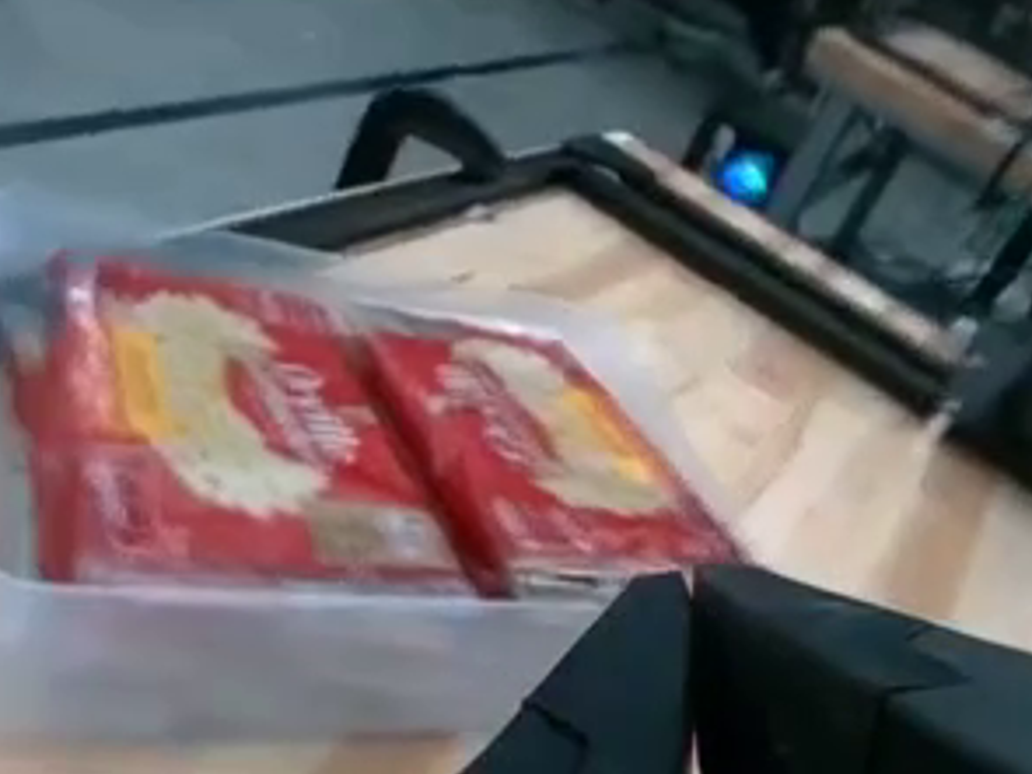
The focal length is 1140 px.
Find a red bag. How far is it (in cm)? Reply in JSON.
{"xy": [215, 464], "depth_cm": 31.0}
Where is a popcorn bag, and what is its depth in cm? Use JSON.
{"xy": [334, 481], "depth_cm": 32.8}
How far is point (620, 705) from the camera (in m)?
0.075
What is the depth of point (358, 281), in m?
0.428
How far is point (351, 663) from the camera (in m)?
0.310
